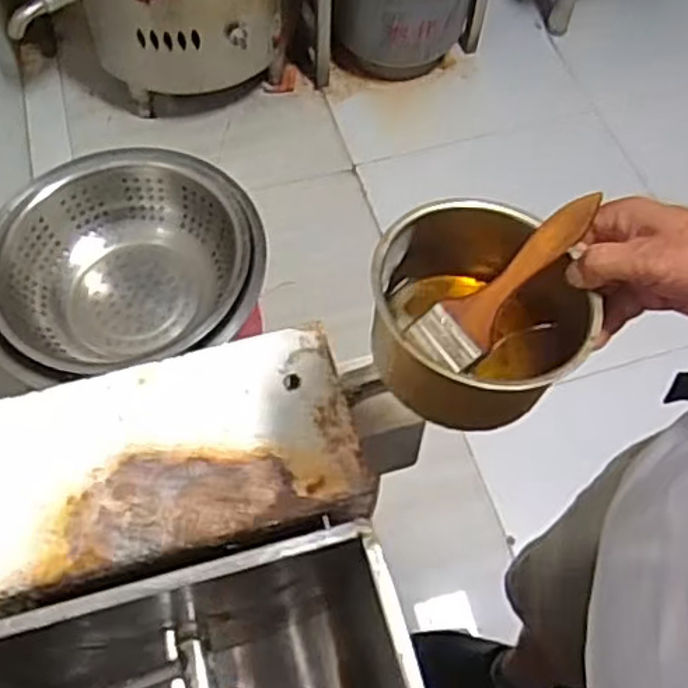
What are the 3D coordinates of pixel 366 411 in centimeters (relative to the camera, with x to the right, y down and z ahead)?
(1.8, 5.6, 71.5)

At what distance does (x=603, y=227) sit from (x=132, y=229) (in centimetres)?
76.6

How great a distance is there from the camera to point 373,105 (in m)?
1.807

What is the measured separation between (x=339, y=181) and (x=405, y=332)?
1.264 metres

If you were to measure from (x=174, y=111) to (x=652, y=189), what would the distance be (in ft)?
3.976

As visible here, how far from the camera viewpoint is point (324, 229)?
1.681 meters

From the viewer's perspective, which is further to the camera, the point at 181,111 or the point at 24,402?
the point at 181,111

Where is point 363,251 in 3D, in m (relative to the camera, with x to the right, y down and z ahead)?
(0.039, -0.204, 1.669)

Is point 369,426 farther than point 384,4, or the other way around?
point 384,4

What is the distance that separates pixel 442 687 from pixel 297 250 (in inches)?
32.80

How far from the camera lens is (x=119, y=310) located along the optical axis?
41.01 inches

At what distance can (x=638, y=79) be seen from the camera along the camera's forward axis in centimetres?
191.5

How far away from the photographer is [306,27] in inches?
69.12

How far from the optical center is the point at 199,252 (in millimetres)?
1072

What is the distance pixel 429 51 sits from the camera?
176.7cm

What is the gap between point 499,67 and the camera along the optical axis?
184.7cm

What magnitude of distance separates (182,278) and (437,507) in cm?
61.4

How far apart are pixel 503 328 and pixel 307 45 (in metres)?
1.478

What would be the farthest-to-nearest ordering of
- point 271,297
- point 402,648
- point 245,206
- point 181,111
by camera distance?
1. point 181,111
2. point 271,297
3. point 245,206
4. point 402,648

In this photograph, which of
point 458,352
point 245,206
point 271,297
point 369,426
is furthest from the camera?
point 271,297

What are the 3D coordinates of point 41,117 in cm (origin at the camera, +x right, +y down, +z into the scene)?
(-70.5, -52.7, 172.5)

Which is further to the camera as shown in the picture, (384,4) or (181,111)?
(181,111)

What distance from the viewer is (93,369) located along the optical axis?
0.916 m
